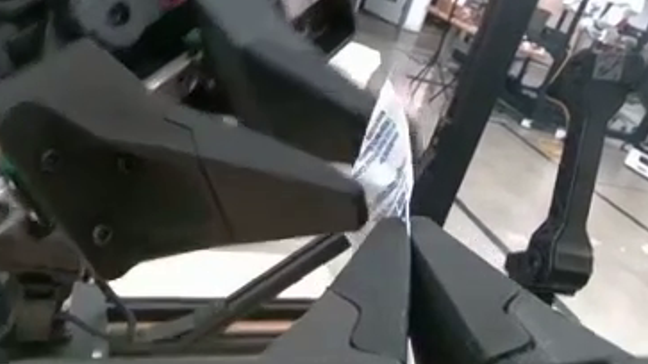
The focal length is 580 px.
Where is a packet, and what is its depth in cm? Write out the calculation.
Pixel: (390, 193)
Edge pixels: (357, 156), (411, 156)
Span in pixels = 411 − 357 = 54 px
Physical span ≈ 1.1 cm
Depth = focal length × physical span ÷ span in pixels = 580 × 1.1 ÷ 54 = 11.8 cm
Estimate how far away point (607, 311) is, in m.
2.898
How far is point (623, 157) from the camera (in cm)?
535.2
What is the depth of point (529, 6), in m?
0.541
